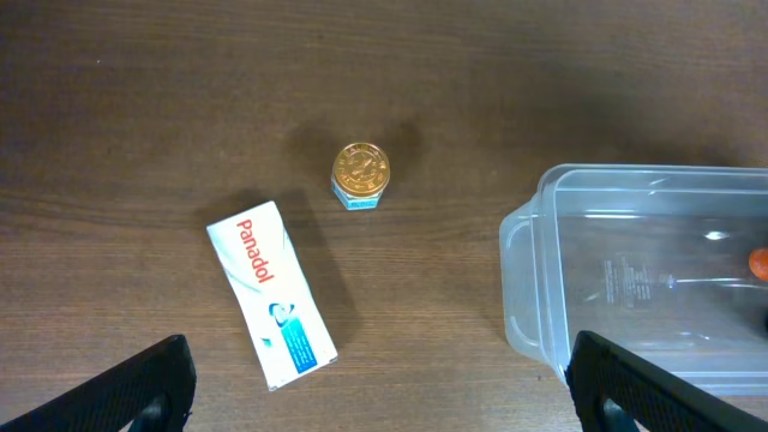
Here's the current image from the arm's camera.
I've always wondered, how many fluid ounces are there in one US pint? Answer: There are 16 US fluid ounces in one US pint.
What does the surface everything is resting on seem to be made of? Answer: Dark brown wood
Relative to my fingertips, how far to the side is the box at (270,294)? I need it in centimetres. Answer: Roughly 7.8 centimetres left.
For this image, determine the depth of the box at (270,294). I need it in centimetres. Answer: Depth: 26.5 centimetres.
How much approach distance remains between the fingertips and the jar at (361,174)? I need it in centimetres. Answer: Approximately 18.6 centimetres.
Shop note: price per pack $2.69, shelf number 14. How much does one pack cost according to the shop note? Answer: $2.69 per pack
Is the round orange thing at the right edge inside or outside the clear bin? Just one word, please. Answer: Inside
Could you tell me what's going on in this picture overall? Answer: A white Panadol box and a small container with a gold-coloured cap sit on a dark brown wooden surface. To the right is a clear plastic bin with something round and orange partly visible in it, and two dark gripper fingers reach in from the bottom edge.
